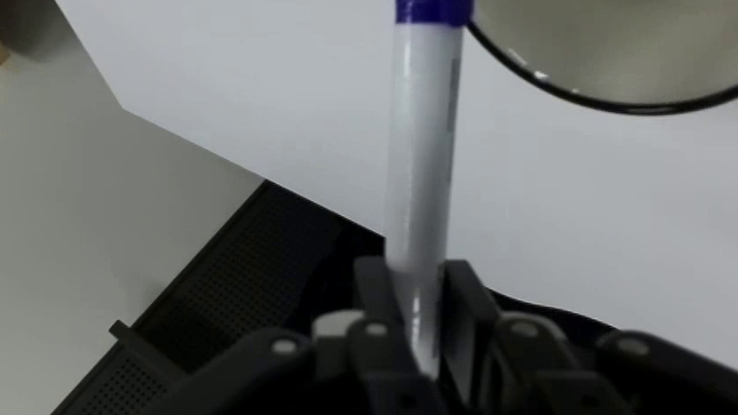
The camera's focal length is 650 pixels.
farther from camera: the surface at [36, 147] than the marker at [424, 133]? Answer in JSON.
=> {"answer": true}
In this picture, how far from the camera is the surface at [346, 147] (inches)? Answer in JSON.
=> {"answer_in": 19.2}
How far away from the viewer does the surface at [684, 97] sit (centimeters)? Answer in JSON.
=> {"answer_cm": 18.2}
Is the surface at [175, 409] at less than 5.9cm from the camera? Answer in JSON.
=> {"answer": false}
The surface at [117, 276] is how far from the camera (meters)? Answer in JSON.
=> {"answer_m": 0.985}
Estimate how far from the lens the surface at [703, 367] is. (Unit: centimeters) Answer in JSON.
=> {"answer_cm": 12.0}
